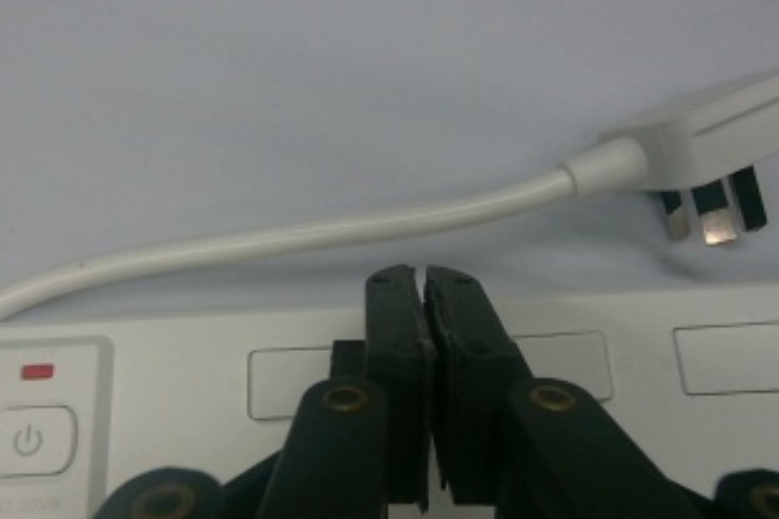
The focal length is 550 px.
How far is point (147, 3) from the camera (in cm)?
16.7
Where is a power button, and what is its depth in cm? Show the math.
Location: (31, 434)
Edges: (27, 409), (31, 475)
Size in the image = √((31 - 27)² + (475 - 409)²) = 66 px
Real size ≈ 1.3 cm
Depth = focal length · real size / size in the image = 550 · 1.3 / 66 = 10.8 cm
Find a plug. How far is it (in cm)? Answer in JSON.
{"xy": [717, 129], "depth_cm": 11.3}
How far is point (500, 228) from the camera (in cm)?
14.6
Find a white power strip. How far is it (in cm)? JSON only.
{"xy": [747, 379], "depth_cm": 10.9}
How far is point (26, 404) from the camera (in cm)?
11.1
